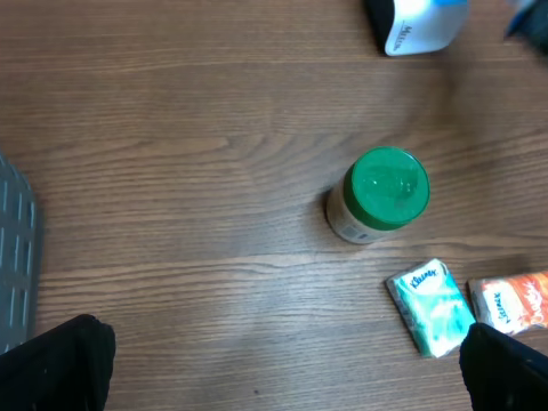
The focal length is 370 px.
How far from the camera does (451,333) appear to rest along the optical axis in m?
0.318

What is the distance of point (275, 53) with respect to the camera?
16.30 inches

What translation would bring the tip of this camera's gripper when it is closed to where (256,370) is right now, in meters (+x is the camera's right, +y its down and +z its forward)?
(-0.017, 0.108, 0.224)

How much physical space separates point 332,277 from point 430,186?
14.6 centimetres

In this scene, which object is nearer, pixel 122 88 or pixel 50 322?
pixel 50 322

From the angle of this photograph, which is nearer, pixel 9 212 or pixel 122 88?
pixel 9 212

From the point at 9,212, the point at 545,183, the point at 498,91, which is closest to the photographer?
the point at 9,212

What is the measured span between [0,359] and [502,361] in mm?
100

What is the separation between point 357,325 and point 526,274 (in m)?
0.166

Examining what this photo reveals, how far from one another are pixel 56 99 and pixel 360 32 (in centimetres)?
33.9

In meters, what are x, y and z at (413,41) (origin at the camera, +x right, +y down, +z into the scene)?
(0.157, -0.183, 0.409)

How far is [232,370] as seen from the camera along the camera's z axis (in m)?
0.317

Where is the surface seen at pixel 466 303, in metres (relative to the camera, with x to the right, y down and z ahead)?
(0.173, 0.088, 0.327)

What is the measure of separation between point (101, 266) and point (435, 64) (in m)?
0.422

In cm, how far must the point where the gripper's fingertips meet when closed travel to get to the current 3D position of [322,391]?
26.1

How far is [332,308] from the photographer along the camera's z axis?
340 mm

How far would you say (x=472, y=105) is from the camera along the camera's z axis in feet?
1.382

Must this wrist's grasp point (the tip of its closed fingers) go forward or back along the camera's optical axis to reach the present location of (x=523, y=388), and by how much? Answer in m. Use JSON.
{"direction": "back", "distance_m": 0.023}

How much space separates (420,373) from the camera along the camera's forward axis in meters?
0.331

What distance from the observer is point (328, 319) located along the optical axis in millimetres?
337

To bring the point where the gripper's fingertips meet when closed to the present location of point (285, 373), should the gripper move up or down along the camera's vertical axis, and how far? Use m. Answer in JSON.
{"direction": "down", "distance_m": 0.112}

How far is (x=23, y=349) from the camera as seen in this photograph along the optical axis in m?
0.072

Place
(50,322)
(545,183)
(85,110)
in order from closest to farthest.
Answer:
(50,322) → (85,110) → (545,183)

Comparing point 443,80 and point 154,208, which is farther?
point 443,80

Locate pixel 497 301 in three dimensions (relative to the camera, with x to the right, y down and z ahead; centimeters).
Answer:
(20.2, 8.7, 32.7)

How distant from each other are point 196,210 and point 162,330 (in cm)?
11.0

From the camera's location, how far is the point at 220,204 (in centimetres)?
35.8
